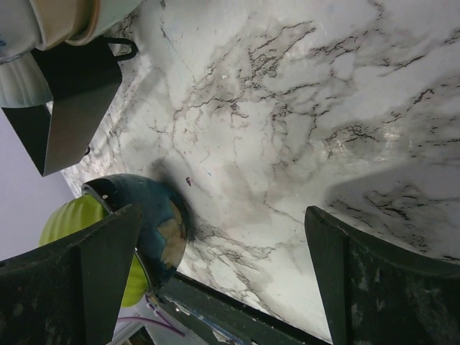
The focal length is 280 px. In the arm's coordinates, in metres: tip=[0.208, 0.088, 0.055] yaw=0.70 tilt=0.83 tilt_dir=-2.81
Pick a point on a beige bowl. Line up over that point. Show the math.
Beige bowl: pixel (61, 18)
Spot straight below the gripper: (273, 177)
Offset right in the image ≈ -0.041 m
Offset up in the image ≈ 0.091 m
Image right, in the arm's axes = (cos(yaw), sin(yaw)) = (cos(0.70), sin(0.70)) = (0.765, 0.644)
Image up, in the arm's axes = (-sin(yaw), cos(yaw)) = (-0.644, 0.765)
Move = offset right × image right + offset up × image up = -0.041 × (0.765, 0.644) + 0.091 × (-0.644, 0.765) = (-0.090, 0.043) m
Target = tip + move = (0.208, 0.088) + (-0.090, 0.043) = (0.118, 0.131) m
Distance to move = √((-0.090)² + 0.043²) = 0.100 m
Already lined up (within 0.02 m)? 0.100 ≥ 0.02, so no
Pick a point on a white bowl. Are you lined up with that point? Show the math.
White bowl: pixel (19, 32)
Spot straight below the gripper: (273, 177)
Offset right in the image ≈ -0.049 m
Offset up in the image ≈ 0.087 m
Image right, in the arm's axes = (cos(yaw), sin(yaw)) = (cos(0.70), sin(0.70)) = (0.765, 0.644)
Image up, in the arm's axes = (-sin(yaw), cos(yaw)) = (-0.644, 0.765)
Move = offset right × image right + offset up × image up = -0.049 × (0.765, 0.644) + 0.087 × (-0.644, 0.765) = (-0.094, 0.035) m
Target = tip + move = (0.208, 0.088) + (-0.094, 0.035) = (0.114, 0.123) m
Distance to move = √((-0.094)² + 0.035²) = 0.100 m
Lined up (within 0.02 m)? 0.100 ≥ 0.02, so no
